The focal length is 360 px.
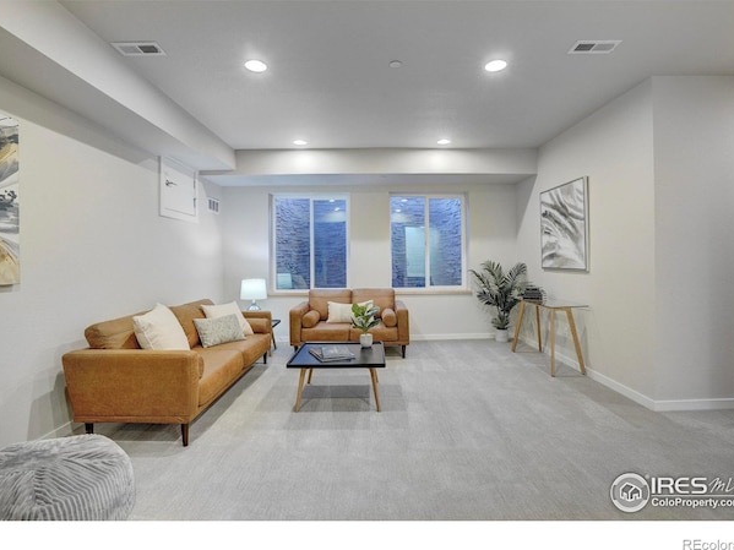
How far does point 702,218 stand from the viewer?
2.90m

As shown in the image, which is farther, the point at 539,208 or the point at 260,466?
the point at 539,208

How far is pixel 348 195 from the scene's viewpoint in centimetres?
572

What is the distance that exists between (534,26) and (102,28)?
2.72 m

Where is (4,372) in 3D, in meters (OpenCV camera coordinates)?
(-2.21, 0.60, 2.19)

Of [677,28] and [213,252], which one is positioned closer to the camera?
[677,28]

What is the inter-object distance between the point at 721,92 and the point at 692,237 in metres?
1.22

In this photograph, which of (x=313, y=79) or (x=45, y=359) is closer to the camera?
(x=45, y=359)

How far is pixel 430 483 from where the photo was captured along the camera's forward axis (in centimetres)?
197

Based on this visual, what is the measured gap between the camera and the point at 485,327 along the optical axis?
5.68 m

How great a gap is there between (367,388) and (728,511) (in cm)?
247

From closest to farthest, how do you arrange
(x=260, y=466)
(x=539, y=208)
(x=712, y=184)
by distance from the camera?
(x=260, y=466)
(x=712, y=184)
(x=539, y=208)

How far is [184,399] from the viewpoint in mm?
2394

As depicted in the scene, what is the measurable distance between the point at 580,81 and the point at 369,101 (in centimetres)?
181

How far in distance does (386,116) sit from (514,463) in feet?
10.7

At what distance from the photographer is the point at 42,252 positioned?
8.03ft

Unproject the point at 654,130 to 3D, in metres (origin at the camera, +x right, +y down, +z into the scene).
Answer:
(2.35, -1.18, 2.90)

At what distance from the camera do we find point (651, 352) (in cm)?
294

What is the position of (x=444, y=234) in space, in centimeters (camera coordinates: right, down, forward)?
(127, -67, 587)

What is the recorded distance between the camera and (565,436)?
8.16 feet

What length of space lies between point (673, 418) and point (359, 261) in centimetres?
405

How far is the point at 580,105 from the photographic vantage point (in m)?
3.51

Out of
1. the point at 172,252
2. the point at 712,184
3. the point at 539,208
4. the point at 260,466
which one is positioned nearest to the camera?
the point at 260,466
